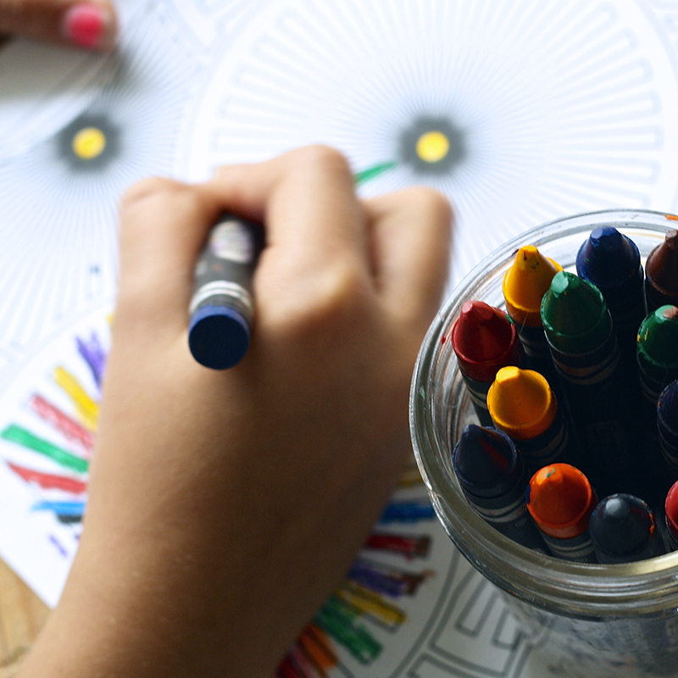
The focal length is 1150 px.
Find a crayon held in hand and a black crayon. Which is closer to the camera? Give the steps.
Crayon held in hand: at (224, 293), depth ≈ 18.0 cm
Black crayon: at (624, 530), depth ≈ 12.1 cm
Compare the depths: 12.1 < 18.0
Closer: black crayon
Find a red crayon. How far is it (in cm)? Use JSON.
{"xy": [484, 350], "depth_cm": 12.9}
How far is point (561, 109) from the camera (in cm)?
21.6
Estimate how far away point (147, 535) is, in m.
0.168
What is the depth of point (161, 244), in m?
0.200
